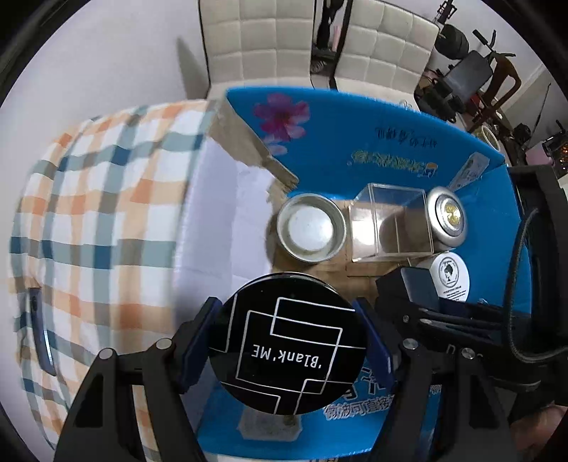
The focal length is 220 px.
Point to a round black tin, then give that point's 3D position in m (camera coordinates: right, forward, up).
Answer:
[286,343], at (0.000, 0.089, -0.045)

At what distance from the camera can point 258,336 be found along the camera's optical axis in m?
0.091

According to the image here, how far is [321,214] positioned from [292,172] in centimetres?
5.1

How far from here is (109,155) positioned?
0.218 metres

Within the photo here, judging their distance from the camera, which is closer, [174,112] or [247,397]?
[247,397]

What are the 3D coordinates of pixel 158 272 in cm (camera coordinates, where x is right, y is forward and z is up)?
(-13.7, 20.4, -3.3)

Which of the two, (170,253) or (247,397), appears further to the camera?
(170,253)

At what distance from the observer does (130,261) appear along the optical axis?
0.199 metres

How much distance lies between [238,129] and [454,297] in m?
0.261

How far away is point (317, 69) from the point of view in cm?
72.0

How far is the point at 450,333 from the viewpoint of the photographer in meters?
0.070

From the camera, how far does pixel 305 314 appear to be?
0.301ft

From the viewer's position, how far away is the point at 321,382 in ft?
0.282

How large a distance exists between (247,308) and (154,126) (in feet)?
0.998

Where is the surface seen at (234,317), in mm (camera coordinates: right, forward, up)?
(-23, 93, -34)

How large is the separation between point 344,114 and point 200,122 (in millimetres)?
200

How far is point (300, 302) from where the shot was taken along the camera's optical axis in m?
0.093

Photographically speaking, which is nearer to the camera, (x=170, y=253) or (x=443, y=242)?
(x=443, y=242)
